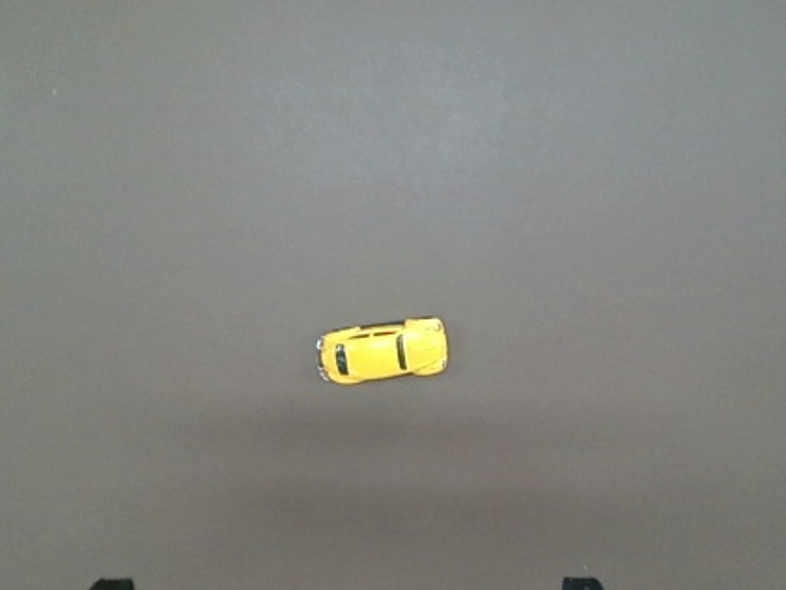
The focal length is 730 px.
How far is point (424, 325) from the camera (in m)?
0.61
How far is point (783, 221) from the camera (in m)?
0.60
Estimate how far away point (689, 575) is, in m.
0.64
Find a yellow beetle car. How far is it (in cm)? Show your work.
Pixel: (363, 353)
Endpoints: (318, 359), (446, 344)
Apparent size = √((446 - 318)² + (359 - 344)²) = 129 px
Real size ≈ 10.7 cm
Distance = focal length · real size / apparent size = 730 · 10.7 / 129 = 60.6 cm
